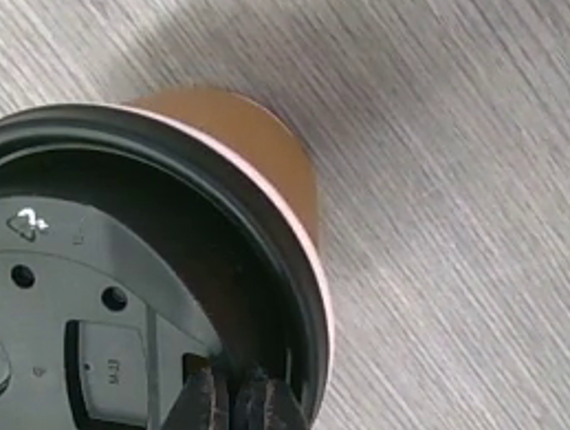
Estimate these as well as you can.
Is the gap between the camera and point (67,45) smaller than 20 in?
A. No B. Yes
B. Yes
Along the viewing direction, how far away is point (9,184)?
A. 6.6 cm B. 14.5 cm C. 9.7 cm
B. 14.5 cm
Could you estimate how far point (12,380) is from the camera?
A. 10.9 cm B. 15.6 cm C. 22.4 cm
B. 15.6 cm
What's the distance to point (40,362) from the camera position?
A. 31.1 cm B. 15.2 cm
B. 15.2 cm
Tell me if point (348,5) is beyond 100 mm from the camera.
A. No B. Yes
B. Yes
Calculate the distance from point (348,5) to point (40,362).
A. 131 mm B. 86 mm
A. 131 mm
